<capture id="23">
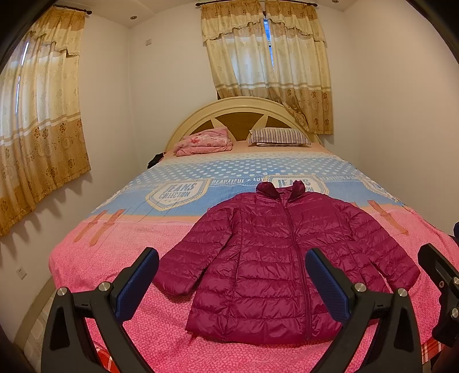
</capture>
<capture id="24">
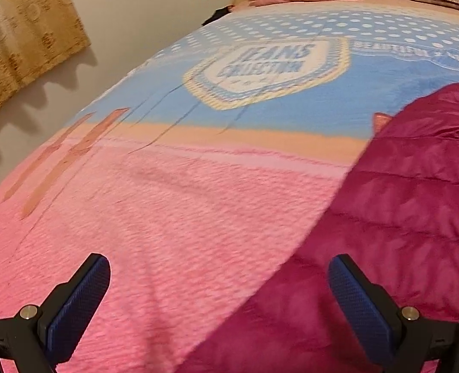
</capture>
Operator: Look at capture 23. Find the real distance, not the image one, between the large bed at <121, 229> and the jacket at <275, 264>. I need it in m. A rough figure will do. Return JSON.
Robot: {"value_m": 0.6}
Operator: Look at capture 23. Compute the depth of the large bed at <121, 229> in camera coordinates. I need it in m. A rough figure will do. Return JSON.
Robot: {"value_m": 0.6}
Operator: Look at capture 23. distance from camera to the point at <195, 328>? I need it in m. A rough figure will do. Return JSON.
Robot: {"value_m": 0.3}
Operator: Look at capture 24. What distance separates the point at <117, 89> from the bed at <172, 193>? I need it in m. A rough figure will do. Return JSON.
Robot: {"value_m": 0.5}
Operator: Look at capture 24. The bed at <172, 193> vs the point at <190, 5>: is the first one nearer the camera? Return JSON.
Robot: {"value": true}
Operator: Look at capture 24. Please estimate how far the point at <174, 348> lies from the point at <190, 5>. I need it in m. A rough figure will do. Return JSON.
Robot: {"value_m": 2.2}
